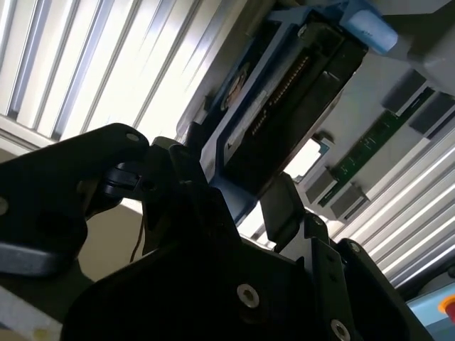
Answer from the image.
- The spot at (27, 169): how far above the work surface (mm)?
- It's 190 mm up.
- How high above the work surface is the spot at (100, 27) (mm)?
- It's 0 mm up.
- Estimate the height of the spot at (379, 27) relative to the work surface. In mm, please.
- Its height is 164 mm.
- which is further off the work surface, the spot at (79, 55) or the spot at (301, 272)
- The spot at (301, 272) is higher.
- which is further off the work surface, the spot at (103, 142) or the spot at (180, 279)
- It's the spot at (180, 279).
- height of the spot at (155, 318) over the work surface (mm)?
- It's 218 mm up.
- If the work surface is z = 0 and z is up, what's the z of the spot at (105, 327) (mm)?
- It's 222 mm up.
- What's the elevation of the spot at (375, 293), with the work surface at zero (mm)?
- Its height is 194 mm.
